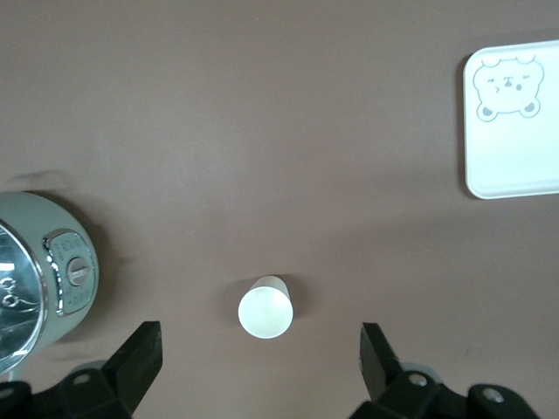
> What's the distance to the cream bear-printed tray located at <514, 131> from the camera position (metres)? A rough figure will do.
0.51 metres
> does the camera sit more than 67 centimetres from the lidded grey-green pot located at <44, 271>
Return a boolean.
false
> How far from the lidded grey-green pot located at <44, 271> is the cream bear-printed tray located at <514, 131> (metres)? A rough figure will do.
0.69 metres
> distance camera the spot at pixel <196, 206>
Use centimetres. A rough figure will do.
54 centimetres
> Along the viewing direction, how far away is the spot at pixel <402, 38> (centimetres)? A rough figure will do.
50 centimetres
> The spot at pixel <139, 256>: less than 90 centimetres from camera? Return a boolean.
true
